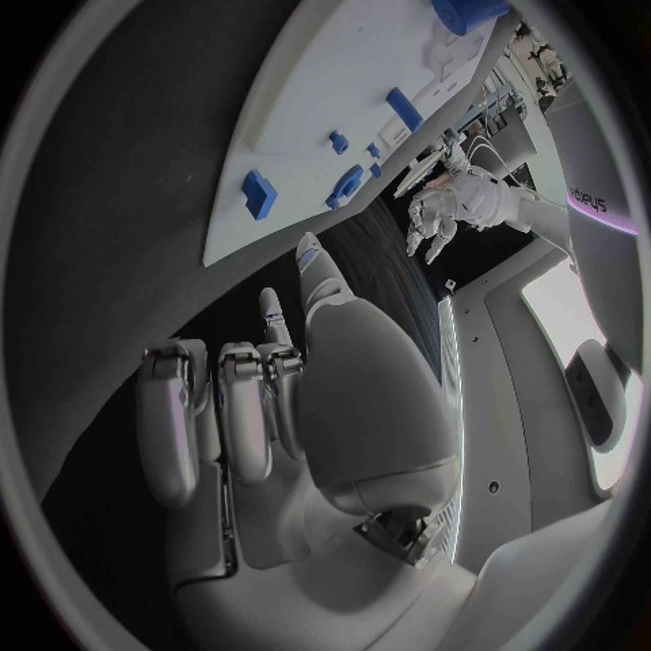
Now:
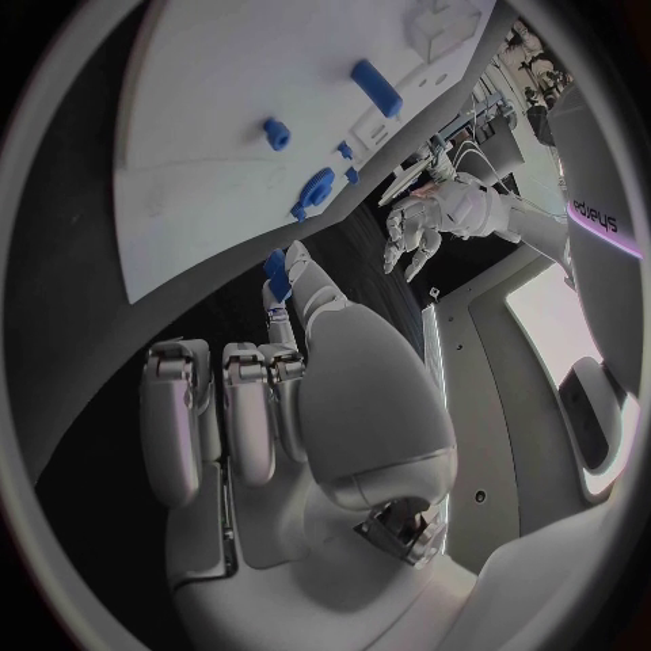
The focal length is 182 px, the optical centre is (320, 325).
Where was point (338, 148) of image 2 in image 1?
[367, 148]
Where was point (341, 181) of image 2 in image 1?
[366, 175]
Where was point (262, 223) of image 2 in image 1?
[304, 210]
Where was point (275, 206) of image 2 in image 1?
[317, 196]
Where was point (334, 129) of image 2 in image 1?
[368, 135]
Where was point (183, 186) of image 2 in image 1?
[267, 172]
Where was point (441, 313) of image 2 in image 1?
[457, 306]
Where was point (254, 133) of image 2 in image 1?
[323, 141]
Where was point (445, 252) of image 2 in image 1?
[461, 244]
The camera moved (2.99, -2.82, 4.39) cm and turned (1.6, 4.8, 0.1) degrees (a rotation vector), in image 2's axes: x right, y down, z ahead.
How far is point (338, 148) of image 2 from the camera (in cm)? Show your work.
Match in image 1: (367, 148)
Lens distortion: too large to triangulate
Depth by eye ≈ 18.8 cm
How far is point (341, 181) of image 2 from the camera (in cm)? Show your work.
Match in image 1: (366, 175)
Lens distortion: too large to triangulate
Depth by eye ≈ 30.3 cm
